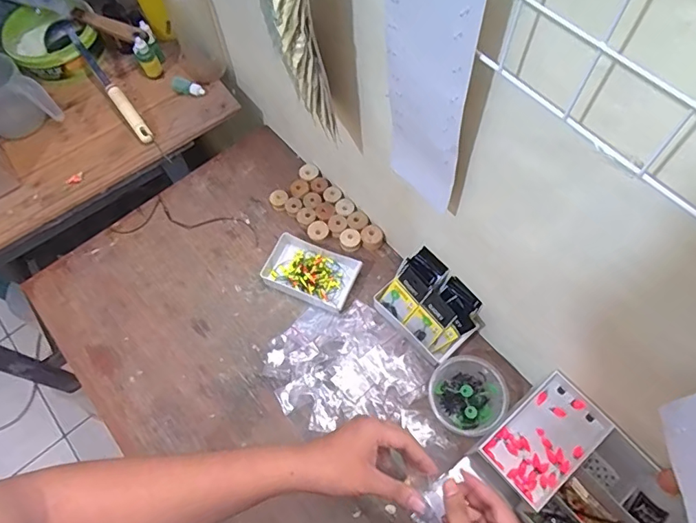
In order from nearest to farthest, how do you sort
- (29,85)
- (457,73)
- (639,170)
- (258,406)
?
1. (639,170)
2. (457,73)
3. (258,406)
4. (29,85)

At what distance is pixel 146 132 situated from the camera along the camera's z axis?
805 mm

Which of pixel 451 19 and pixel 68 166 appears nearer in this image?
pixel 451 19

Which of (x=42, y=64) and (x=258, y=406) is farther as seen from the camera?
(x=42, y=64)

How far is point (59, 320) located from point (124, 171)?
25.7cm

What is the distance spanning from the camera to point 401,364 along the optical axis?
2.320ft

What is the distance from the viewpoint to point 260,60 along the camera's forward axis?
850mm

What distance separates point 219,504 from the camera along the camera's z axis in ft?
1.500

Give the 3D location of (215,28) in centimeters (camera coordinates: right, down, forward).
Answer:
(-22.3, -39.2, 82.3)

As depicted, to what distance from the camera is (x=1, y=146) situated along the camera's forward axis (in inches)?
31.36

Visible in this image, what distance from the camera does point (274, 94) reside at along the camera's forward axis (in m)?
0.881

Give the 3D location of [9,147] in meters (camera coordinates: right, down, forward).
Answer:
(-0.561, -0.189, 0.812)

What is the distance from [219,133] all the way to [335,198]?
12.33 inches

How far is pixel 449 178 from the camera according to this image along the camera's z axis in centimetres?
49.1

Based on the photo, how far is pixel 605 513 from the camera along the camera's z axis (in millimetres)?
615

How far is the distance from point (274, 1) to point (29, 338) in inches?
60.26

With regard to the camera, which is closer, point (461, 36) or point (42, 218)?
point (461, 36)

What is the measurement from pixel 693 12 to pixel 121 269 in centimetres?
79.7

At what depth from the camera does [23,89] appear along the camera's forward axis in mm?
773

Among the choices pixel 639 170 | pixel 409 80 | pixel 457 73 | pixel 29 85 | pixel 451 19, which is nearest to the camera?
pixel 639 170

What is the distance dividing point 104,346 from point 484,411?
1.868 feet

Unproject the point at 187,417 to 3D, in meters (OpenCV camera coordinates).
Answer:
(-0.229, 0.222, 0.697)

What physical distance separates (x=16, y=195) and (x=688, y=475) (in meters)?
0.925
